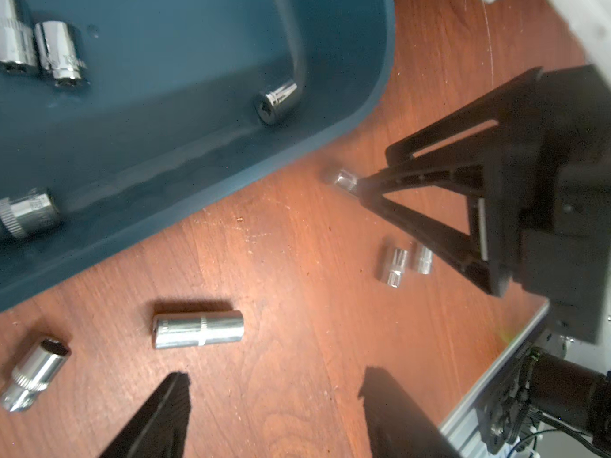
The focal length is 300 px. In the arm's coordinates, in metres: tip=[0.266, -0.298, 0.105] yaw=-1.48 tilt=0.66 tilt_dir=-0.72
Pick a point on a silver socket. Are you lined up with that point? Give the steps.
Silver socket: at (195, 329)
Going straight down, the gripper lands at: (205, 295)
Gap right in the picture ≈ -0.010 m
Gap up in the picture ≈ -0.012 m
Picture right, in the arm's axes = (cos(yaw), sin(yaw)) = (cos(-1.48), sin(-1.48)) = (0.091, -0.996)
Picture up, in the arm's axes = (-sin(yaw), cos(yaw)) = (0.996, 0.091)
Move = gap right × picture right + gap up × picture up = -0.010 × (0.091, -0.996) + (-0.012) × (0.996, 0.091) = (-0.013, 0.009) m
Target = tip + move = (0.266, -0.298) + (-0.013, 0.009) = (0.253, -0.289) m
Distance to move = √((-0.013)² + 0.009²) = 0.016 m
Lined up (within 0.02 m)? 0.016 < 0.02, so yes
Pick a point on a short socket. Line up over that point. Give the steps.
Short socket: at (7, 18)
Going straight down, the gripper lands at: (205, 295)
Gap right in the picture ≈ -0.081 m
Gap up in the picture ≈ 0.120 m
Picture right, in the arm's axes = (cos(yaw), sin(yaw)) = (cos(-1.48), sin(-1.48)) = (0.091, -0.996)
Picture up, in the arm's axes = (-sin(yaw), cos(yaw)) = (0.996, 0.091)
Move = gap right × picture right + gap up × picture up = -0.081 × (0.091, -0.996) + 0.120 × (0.996, 0.091) = (0.112, 0.092) m
Target = tip + move = (0.266, -0.298) + (0.112, 0.092) = (0.378, -0.206) m
Distance to move = √(0.112² + 0.092²) = 0.145 m
Lined up already (within 0.02 m)? 0.145 ≥ 0.02, so no
